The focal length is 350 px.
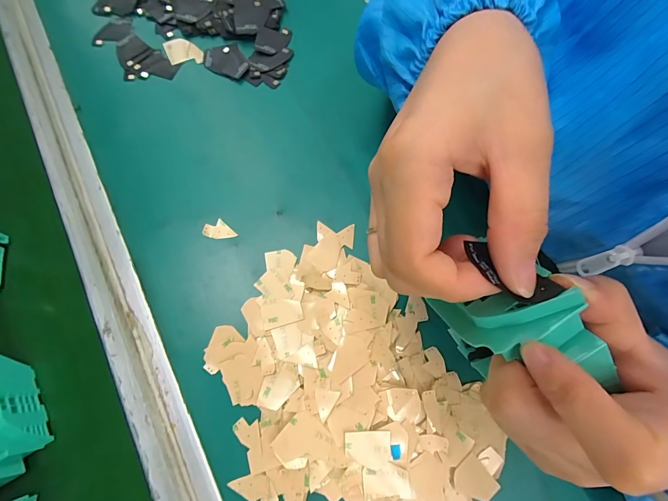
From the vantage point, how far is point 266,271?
26.8 cm

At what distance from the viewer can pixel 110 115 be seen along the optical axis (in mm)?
312

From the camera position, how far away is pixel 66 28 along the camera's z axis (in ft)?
1.101

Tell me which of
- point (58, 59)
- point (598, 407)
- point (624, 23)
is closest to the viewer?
point (598, 407)

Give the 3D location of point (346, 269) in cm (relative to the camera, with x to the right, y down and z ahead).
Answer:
(0.9, 1.5, 26.8)

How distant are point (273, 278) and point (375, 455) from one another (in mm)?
139

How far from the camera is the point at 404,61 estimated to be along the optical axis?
0.605ft

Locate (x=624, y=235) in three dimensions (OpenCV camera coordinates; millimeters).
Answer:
(148, -8, 177)

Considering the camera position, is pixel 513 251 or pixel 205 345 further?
pixel 205 345

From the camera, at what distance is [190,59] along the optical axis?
330 millimetres

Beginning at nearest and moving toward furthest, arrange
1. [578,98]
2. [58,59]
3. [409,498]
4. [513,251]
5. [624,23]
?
[513,251], [624,23], [578,98], [409,498], [58,59]

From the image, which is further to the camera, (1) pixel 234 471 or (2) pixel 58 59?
(2) pixel 58 59

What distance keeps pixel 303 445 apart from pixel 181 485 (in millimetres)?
83

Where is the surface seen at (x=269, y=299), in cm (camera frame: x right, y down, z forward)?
(-4.8, 3.7, 25.6)

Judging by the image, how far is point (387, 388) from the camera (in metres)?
0.232

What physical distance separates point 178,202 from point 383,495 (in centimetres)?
25.9

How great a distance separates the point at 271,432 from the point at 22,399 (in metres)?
0.163

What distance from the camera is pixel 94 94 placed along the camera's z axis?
12.46 inches

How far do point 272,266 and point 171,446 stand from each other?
0.138 metres

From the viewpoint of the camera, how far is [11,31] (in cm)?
33.7

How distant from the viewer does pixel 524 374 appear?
0.130 meters

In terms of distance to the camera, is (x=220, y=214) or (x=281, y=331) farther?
(x=220, y=214)

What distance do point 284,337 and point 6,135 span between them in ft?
1.712
